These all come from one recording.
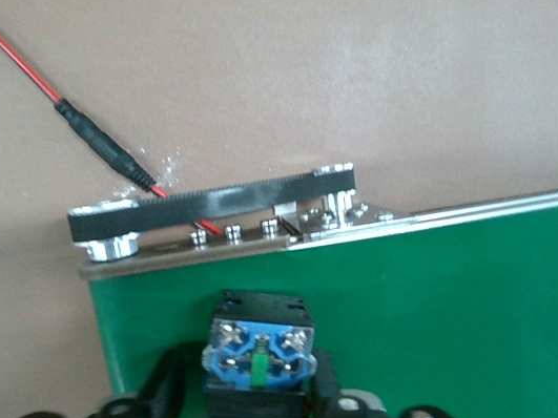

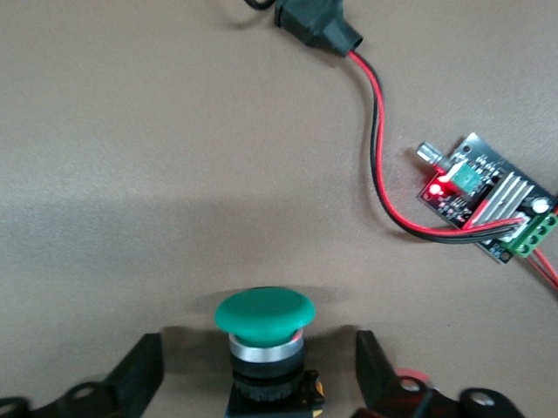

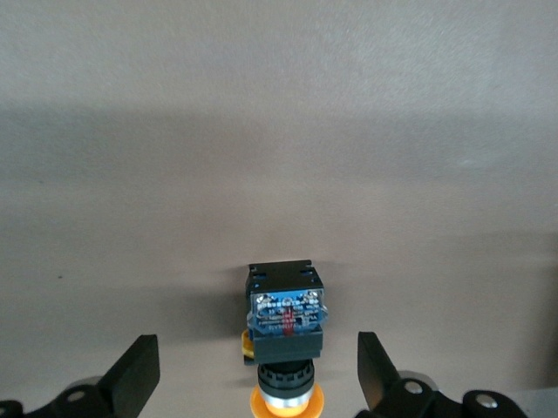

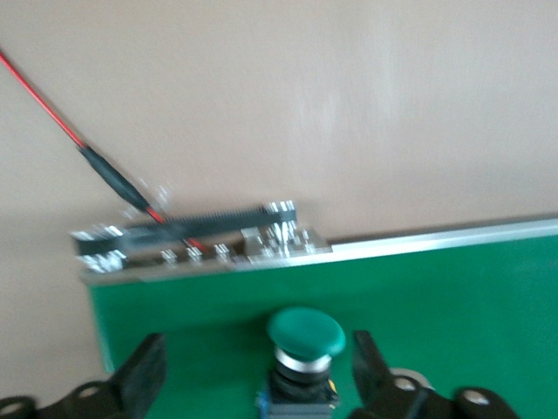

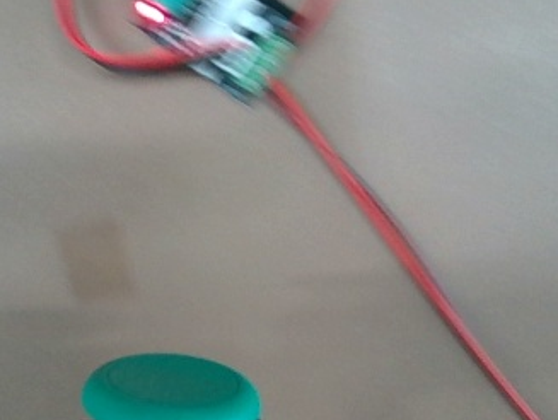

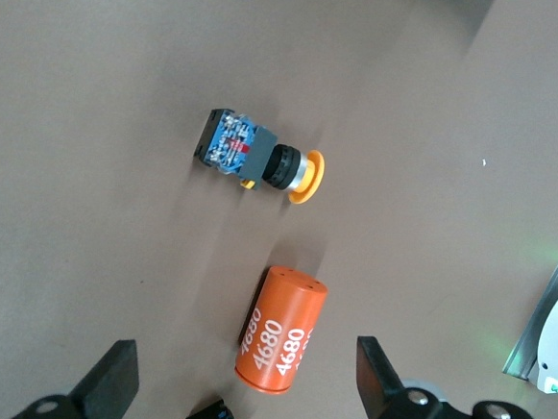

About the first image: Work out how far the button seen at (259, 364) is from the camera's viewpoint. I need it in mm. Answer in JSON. {"answer_mm": 130}
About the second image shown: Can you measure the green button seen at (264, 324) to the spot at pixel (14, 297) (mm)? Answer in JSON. {"answer_mm": 113}
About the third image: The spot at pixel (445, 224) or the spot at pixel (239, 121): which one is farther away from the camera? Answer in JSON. {"answer": "spot at pixel (445, 224)"}
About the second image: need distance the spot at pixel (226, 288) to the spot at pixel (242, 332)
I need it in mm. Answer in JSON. {"answer_mm": 29}
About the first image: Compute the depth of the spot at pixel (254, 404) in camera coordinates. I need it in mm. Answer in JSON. {"answer_mm": 131}
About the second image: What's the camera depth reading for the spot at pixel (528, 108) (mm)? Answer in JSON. {"answer_mm": 147}
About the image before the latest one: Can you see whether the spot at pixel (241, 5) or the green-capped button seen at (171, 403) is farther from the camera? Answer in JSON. {"answer": "spot at pixel (241, 5)"}
